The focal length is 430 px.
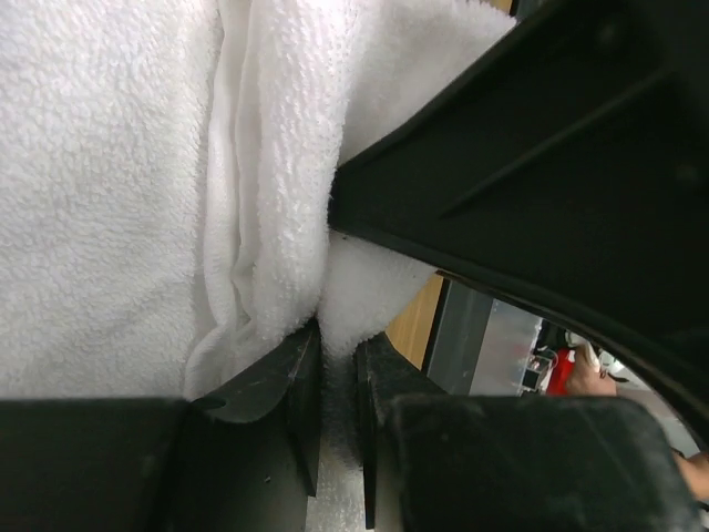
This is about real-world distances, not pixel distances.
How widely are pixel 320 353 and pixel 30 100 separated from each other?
0.09 m

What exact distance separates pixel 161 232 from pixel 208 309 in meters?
0.03

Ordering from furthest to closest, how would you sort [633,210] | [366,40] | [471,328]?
[471,328] > [366,40] > [633,210]

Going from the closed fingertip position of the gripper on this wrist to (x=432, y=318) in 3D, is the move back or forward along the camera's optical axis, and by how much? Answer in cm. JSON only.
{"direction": "forward", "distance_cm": 12.6}

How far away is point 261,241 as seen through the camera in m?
0.11

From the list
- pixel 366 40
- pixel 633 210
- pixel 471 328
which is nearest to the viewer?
pixel 633 210

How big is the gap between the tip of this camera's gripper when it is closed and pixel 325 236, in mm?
41

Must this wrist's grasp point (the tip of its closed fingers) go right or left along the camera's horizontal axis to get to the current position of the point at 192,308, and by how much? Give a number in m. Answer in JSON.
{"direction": "left", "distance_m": 0.036}

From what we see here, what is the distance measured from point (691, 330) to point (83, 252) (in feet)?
0.36

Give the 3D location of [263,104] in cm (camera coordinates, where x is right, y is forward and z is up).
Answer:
(-2.2, 10.1, 3.9)

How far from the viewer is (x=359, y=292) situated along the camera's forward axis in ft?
0.40

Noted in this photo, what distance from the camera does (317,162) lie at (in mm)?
108

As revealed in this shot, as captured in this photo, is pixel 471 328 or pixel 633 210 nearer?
pixel 633 210

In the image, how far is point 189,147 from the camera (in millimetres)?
99

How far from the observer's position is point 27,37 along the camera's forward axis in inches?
2.71

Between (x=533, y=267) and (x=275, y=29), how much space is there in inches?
2.95

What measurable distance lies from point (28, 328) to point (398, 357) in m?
0.07

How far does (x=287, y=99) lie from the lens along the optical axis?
0.10 metres

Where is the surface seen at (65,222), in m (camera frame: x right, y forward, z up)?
(-0.054, 0.080, 0.009)

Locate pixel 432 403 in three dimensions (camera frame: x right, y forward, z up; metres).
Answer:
(0.006, 0.035, -0.011)

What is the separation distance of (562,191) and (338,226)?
5.6 cm

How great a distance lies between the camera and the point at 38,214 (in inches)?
2.97

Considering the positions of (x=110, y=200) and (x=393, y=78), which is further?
(x=393, y=78)

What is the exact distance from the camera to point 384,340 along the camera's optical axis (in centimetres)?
11.4

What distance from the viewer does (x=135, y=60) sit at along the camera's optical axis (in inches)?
3.27

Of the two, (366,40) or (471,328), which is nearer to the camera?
(366,40)

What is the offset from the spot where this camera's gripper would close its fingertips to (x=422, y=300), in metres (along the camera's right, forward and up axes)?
(0.044, 0.105, -0.001)
